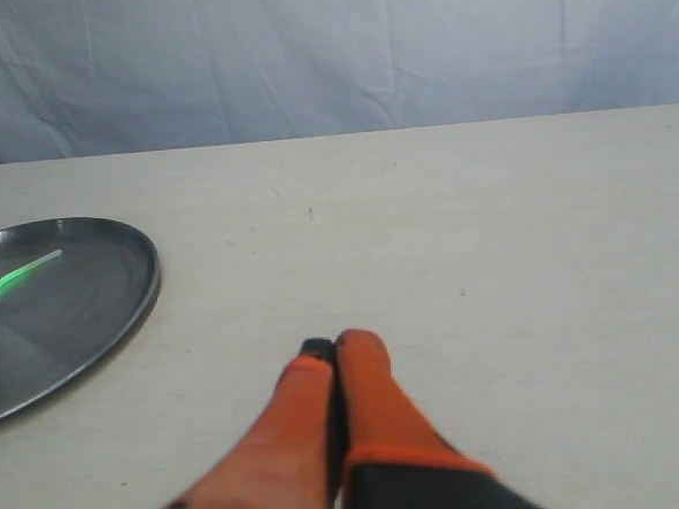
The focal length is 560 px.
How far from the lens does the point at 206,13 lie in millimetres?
648

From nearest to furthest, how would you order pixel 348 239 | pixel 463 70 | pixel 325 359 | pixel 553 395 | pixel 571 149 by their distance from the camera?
pixel 325 359, pixel 553 395, pixel 348 239, pixel 571 149, pixel 463 70

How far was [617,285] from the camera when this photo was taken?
0.393m

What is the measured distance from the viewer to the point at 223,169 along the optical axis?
0.627 meters

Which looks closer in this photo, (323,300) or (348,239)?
(323,300)

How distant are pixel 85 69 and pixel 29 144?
0.172 m

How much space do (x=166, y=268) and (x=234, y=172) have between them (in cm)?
17.3

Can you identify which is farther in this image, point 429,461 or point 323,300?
point 323,300

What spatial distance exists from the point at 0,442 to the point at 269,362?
0.166 metres

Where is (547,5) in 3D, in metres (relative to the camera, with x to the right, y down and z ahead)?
(0.223, -0.268, 0.606)

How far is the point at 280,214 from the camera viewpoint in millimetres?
530

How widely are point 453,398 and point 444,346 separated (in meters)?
0.041

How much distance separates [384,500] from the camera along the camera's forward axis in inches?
2.55

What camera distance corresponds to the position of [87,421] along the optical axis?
13.85 inches

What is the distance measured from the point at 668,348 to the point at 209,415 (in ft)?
0.899

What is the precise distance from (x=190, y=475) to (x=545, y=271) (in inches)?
10.73

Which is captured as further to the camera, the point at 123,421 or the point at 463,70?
the point at 463,70

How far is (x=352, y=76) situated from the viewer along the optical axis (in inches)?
26.55

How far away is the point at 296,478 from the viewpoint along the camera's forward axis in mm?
69

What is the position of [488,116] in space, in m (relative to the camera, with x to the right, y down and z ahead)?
(0.183, -0.169, 0.692)

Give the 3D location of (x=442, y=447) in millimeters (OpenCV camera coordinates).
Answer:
(14, 26, 79)

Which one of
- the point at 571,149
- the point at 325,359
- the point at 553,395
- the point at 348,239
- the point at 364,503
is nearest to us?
the point at 364,503

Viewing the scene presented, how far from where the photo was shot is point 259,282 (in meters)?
0.445
